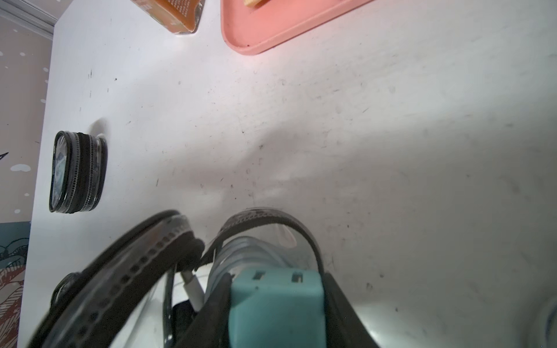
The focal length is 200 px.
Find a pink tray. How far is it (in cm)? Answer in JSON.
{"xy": [258, 28], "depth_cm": 16.6}
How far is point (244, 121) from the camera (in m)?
0.167
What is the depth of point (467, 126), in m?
0.099
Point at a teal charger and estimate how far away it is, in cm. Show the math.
Location: (277, 297)
Edge pixels: (230, 307), (324, 307)
Size in pixels = 324 - 230 = 94 px
True size ≈ 3.8 cm
Depth = focal length × true size / size in pixels = 200 × 3.8 / 94 = 8.1 cm
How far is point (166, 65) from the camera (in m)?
0.232
